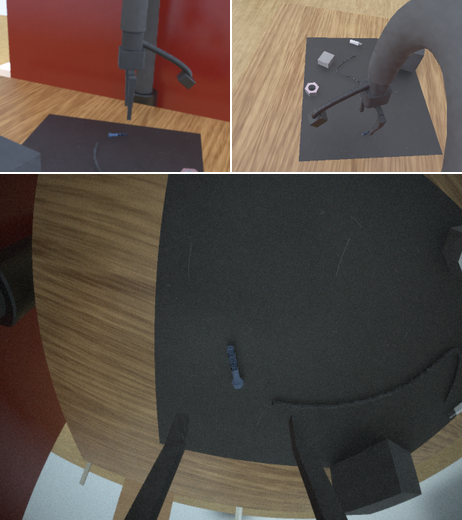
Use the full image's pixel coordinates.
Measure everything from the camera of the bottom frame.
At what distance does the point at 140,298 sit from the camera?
16.6cm

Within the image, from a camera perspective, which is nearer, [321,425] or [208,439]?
[321,425]

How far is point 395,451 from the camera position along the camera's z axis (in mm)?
268

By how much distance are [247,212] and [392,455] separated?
358mm

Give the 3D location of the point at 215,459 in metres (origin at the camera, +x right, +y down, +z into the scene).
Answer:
(-0.025, 0.183, 0.338)

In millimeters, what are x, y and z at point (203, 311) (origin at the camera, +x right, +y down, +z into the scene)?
(-21, -27, 168)

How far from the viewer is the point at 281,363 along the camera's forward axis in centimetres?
19.4

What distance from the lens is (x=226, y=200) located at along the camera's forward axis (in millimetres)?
117

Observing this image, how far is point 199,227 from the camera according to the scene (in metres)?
0.129

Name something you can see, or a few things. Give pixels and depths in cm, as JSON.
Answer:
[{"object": "bolt", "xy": [234, 365], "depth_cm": 19.1}, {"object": "plug", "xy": [455, 411], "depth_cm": 21.7}, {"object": "box", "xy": [375, 478], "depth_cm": 24.8}]

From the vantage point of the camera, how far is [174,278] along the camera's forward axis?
153 mm

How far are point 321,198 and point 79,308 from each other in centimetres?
21.3

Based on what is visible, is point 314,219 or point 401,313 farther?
point 401,313

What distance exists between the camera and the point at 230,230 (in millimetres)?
129

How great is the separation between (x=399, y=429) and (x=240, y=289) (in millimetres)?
315

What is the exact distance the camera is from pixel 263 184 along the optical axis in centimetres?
10.9

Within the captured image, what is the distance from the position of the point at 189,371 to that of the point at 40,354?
0.374m

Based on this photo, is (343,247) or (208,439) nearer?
(343,247)
